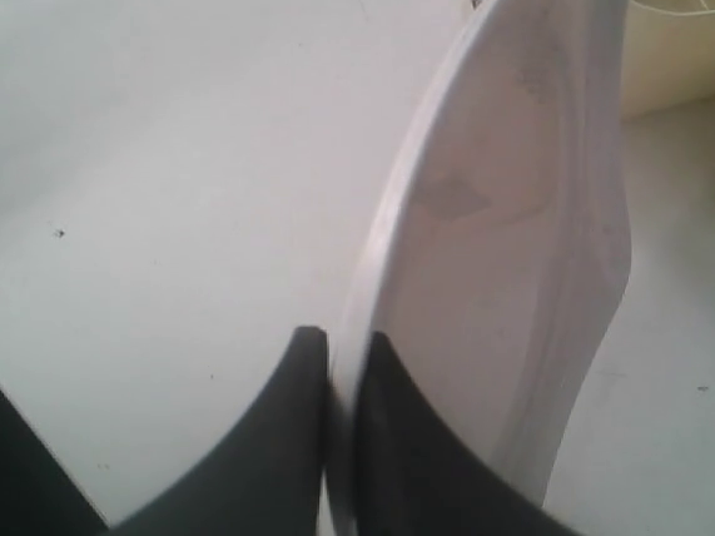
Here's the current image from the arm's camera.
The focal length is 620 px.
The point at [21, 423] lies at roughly 36.8 centimeters from the camera.
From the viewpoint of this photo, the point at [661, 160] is 49.9 centimeters away.
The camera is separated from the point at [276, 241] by 43.8 centimeters.
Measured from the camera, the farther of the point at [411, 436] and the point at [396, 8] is the point at [396, 8].
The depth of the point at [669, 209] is 48.0 centimeters.
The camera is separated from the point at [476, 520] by 6.8 centimeters.
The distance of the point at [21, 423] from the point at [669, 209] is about 47.1 centimeters.
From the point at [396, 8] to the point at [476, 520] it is 54.2 centimeters.
